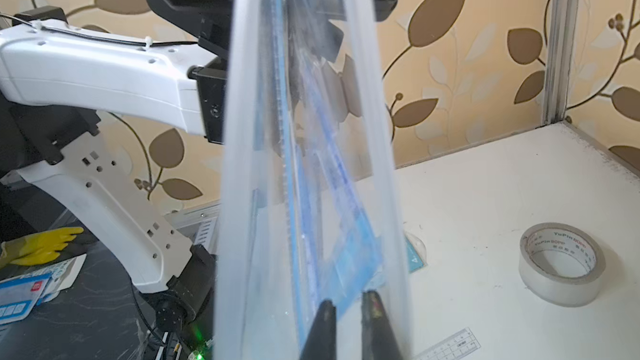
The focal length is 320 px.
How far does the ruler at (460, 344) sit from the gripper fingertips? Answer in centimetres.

40.3 cm.

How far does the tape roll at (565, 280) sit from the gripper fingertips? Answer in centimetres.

43.1 cm.

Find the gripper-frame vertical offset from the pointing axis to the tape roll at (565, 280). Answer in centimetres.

Down: 24.4 cm.

